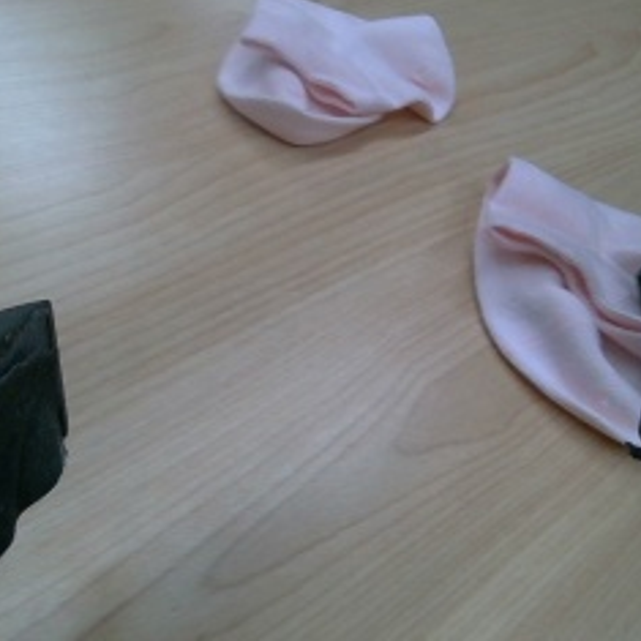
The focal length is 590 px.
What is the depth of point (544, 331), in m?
0.181
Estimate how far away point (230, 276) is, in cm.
18.5
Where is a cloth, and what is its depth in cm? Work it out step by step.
Pixel: (323, 69)
Edges: (227, 55), (452, 97)
Span in the image = sqrt((452 - 227)**2 + (97 - 55)**2) = 229 px
Real span ~ 10.1 cm
Depth = focal length * real span / span in the image = 590 * 10.1 / 229 = 26.0 cm
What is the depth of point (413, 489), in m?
0.150
